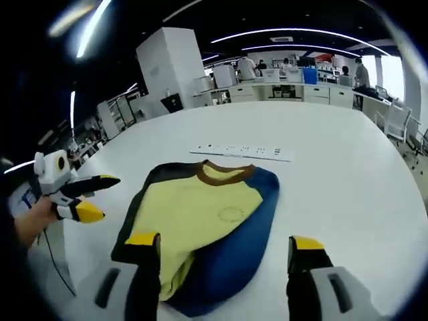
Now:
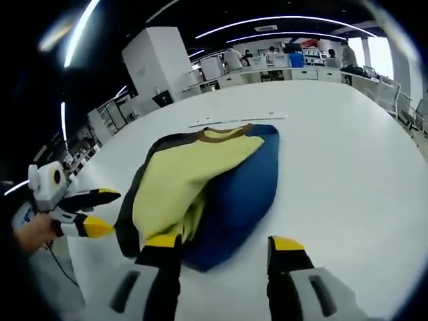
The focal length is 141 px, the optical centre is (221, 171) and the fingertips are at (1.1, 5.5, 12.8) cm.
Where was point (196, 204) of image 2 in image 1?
[185, 261]
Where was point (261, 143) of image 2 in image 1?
[258, 203]
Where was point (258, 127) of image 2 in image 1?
[259, 172]
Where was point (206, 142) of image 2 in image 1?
[204, 181]
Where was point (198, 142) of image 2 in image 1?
[196, 178]
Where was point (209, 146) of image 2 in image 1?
[206, 187]
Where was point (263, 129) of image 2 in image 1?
[264, 177]
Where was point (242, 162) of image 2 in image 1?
[235, 229]
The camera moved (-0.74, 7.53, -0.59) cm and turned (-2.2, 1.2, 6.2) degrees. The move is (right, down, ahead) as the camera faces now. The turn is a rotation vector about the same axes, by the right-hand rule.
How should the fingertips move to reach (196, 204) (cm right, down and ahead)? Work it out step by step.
Match in image 1: (185, 261)
Lens distortion: too large to triangulate
Depth ~ 15.3 cm
Right of the camera = (x - centre x) * depth / focal length = (196 - 221) * 15.3 / 141 = -2.7 cm
Down from the camera = (y - centre y) * depth / focal length = (204 - 171) * 15.3 / 141 = 3.6 cm
From the fingertips = (right, down, depth) - fingertips = (-2.7, 3.6, 15.3) - (1.1, 5.5, 12.8) = (-3.8, -1.9, 2.5) cm
Between the fingers? no
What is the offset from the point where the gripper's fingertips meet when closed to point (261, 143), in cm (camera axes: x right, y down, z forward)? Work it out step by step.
Match in image 1: (258, 203)
Lens distortion: small
With the camera's turn undone = (258, 203) rotated by (2.2, -1.2, -6.2) degrees = (258, 193)
Shift in y = 193 - 143 = 50 px
Pixels from centre = 193 - 171 = 22 px
Depth = (focal length * move down - pixels from centre * move ahead) / shift = (141 * 7.53 - 22 * (-0.59)) / 50 = (1061.73 - (-12.98)) / 50 = 1074.71 / 50 = 21.5 cm
Right of the camera ~ 6.2 cm
Down from the camera ~ -4.4 cm
From the fingertips = (right, down, depth) - fingertips = (6.2, -4.4, 21.5) - (1.1, 5.5, 12.8) = (5.1, -9.9, 8.7) cm
Between the fingers? no
